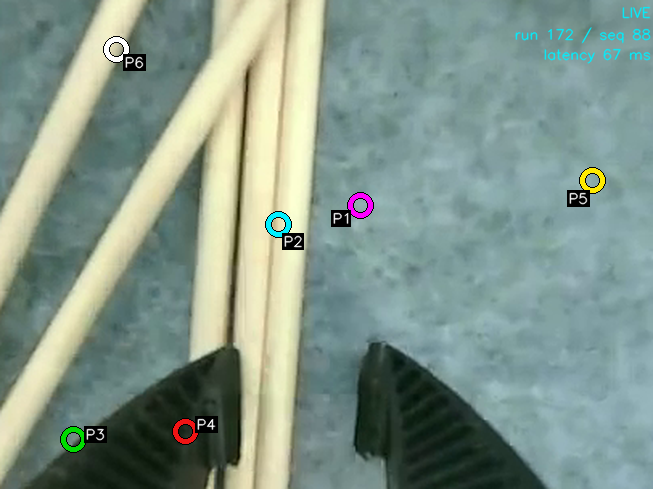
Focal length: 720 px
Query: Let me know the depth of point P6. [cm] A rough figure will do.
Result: 12 centimeters.
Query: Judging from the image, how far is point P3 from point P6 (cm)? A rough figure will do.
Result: 7 centimeters.
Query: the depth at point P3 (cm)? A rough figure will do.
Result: 13 centimeters.
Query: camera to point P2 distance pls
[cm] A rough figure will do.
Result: 12 centimeters.
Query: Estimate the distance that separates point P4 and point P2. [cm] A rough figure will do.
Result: 4 centimeters.
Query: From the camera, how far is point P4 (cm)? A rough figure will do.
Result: 10 centimeters.
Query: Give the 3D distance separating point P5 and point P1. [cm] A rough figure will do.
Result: 4 centimeters.
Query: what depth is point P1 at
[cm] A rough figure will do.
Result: 12 centimeters.
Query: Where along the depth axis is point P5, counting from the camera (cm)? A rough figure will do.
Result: 13 centimeters.
